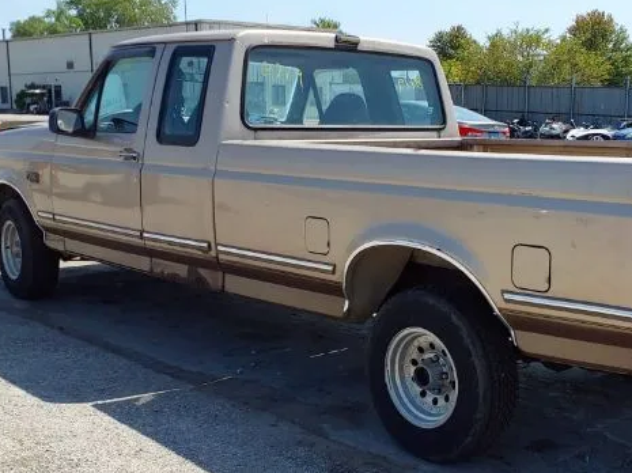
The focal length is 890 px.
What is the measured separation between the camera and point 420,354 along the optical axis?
430 centimetres

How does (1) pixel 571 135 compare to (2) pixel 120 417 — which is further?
(1) pixel 571 135

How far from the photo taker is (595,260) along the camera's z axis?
11.0 ft

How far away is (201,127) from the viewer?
5418 millimetres

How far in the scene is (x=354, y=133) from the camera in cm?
590

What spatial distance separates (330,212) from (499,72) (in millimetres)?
50553

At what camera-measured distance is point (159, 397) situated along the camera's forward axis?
207 inches

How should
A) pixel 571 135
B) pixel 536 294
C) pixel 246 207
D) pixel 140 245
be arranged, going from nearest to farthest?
pixel 536 294
pixel 246 207
pixel 140 245
pixel 571 135

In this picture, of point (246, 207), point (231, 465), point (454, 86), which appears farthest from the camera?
point (454, 86)

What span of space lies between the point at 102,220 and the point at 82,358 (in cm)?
100

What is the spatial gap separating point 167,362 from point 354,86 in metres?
2.20

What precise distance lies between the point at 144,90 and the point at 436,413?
3.05m

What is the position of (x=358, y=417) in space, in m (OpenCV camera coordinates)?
(0.23, 0.99, 4.85)

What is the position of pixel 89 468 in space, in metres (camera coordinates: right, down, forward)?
(-1.05, 1.08, 4.29)

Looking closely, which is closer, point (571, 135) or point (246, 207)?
point (246, 207)

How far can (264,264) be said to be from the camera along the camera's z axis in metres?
5.02

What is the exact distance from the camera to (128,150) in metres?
6.01

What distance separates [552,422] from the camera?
4747 mm

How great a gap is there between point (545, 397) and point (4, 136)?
5.00 meters

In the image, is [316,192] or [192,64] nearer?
[316,192]

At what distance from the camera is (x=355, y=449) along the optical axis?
174 inches

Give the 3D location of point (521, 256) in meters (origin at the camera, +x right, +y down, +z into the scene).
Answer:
(0.85, 0.08, 3.61)

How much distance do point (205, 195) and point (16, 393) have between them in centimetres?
158
